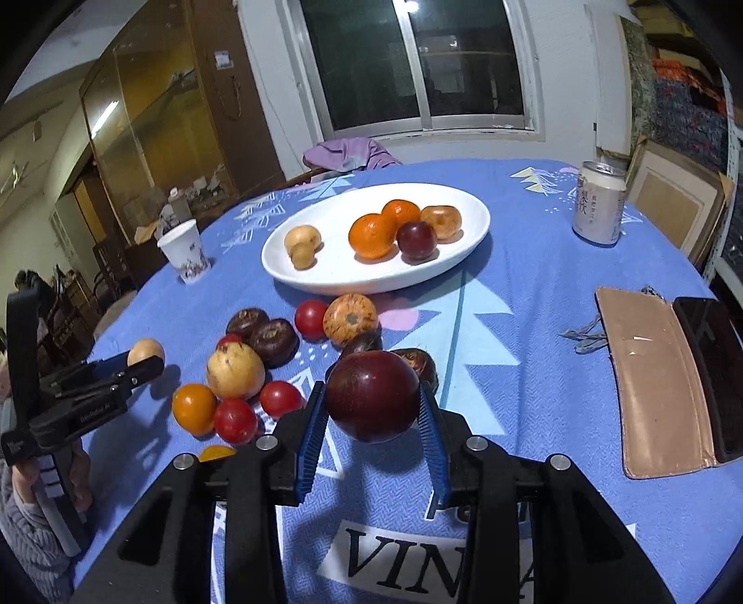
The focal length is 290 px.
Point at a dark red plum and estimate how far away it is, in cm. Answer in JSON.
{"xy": [372, 395], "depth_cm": 10.7}
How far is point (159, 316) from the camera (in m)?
0.328
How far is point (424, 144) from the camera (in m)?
1.193
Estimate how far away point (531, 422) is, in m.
0.138
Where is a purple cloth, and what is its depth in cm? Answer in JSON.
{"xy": [348, 153], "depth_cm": 103.5}
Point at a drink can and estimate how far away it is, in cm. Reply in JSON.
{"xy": [598, 209], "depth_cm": 22.5}
